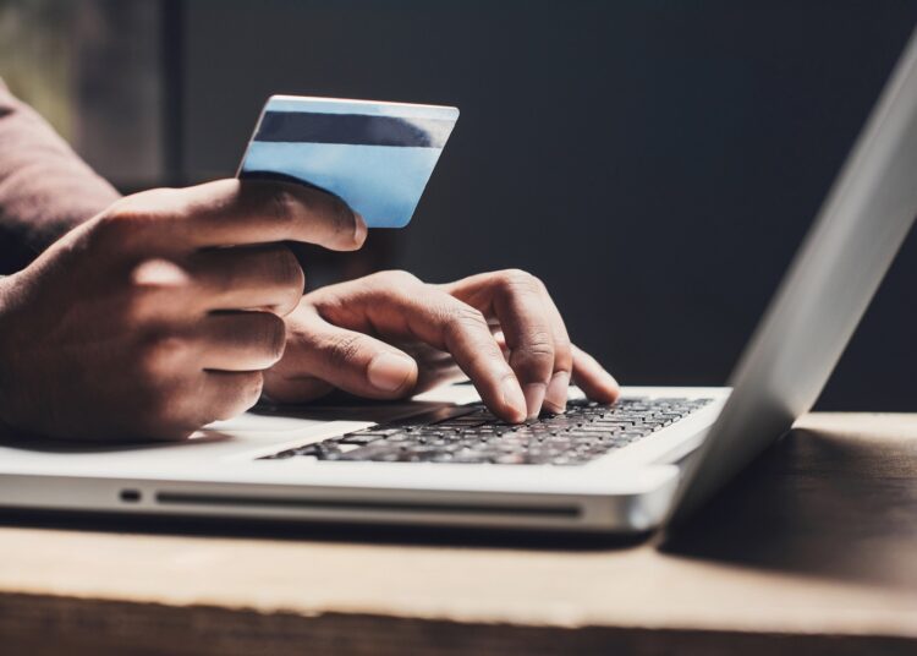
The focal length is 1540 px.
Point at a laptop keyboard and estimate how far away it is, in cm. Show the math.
Position in the image: (501, 437)
Endpoints: (259, 459), (710, 400)
Span in pixels = √((710 - 259)² + (459 - 400)²) = 455 px
Real span ≈ 20.4 cm
Distance from the camera = focal length · real span / span in pixels = 1540 · 20.4 / 455 = 69.0 cm
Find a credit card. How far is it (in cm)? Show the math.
Position in the image: (351, 149)
Endpoints: (251, 140), (437, 159)
Span in pixels = √((437 - 251)² + (159 - 140)²) = 187 px
Real span ≈ 8.0 cm
Distance from the camera = focal length · real span / span in pixels = 1540 · 8.0 / 187 = 65.9 cm
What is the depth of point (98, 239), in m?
0.68
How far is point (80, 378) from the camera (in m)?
0.70
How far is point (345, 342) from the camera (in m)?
0.88
